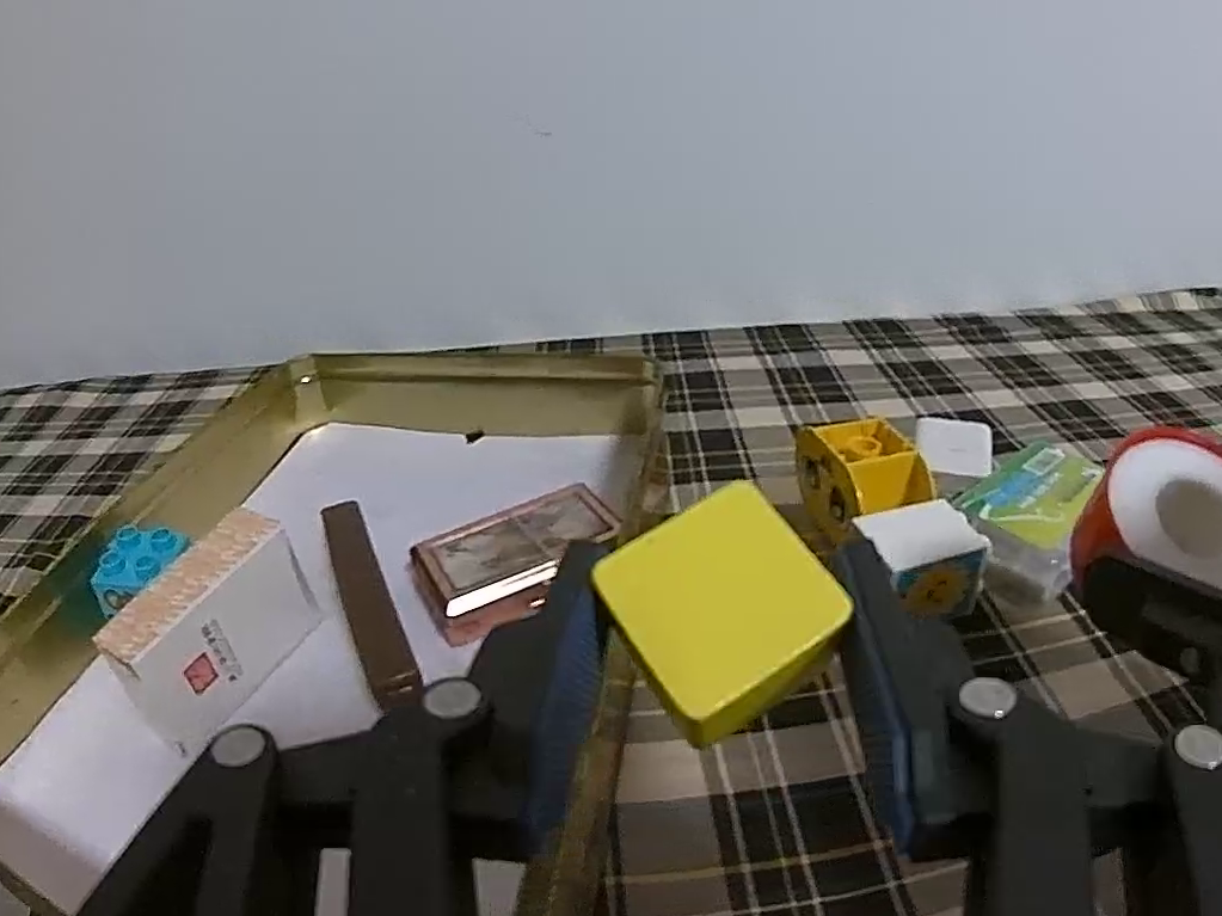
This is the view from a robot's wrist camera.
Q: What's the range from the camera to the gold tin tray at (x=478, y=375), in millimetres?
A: It's about 330 millimetres away.
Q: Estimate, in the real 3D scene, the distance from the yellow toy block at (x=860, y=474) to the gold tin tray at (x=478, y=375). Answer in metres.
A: It comes to 0.181 metres.
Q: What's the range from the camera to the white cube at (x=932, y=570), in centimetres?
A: The depth is 22.9 centimetres.
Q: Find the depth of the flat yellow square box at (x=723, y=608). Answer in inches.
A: That's 4.4 inches.
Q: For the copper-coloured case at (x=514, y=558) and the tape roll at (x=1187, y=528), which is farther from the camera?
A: It would be the copper-coloured case.
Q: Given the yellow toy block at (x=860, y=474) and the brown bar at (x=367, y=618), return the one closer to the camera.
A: The nearer one is the brown bar.
